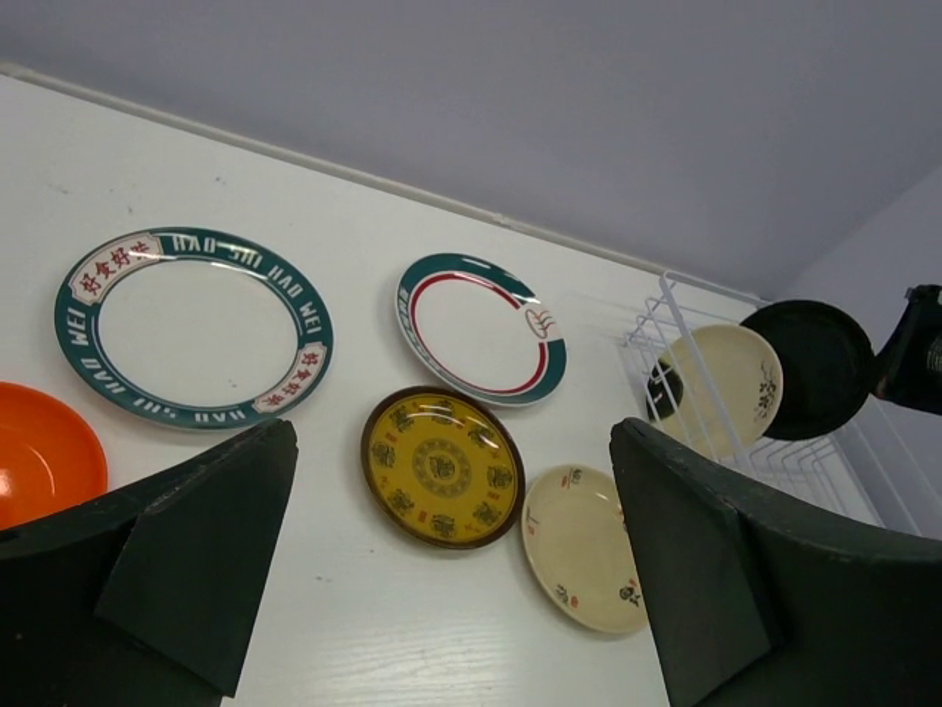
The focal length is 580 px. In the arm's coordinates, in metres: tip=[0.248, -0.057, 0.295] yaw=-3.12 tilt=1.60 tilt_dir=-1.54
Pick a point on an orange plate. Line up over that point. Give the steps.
Orange plate: pixel (53, 467)
Going straight down, the gripper lands at: (256, 668)
Gap right in the image ≈ -0.148 m
Gap up in the image ≈ 0.098 m
Image right, in the arm's axes = (cos(yaw), sin(yaw)) = (cos(-3.12), sin(-3.12)) = (-1.000, -0.022)
Image up, in the arm's axes = (-sin(yaw), cos(yaw)) = (0.022, -1.000)
Move = gap right * image right + gap up * image up = -0.148 * (-1.000, -0.022) + 0.098 * (0.022, -1.000) = (0.150, -0.095) m
Goal = tip + move = (0.248, -0.057) + (0.150, -0.095) = (0.398, -0.152) m
Distance to move = sqrt(0.150^2 + (-0.095)^2) = 0.178 m
Lined up before moving (within 0.02 m)? 0.178 >= 0.02, so no
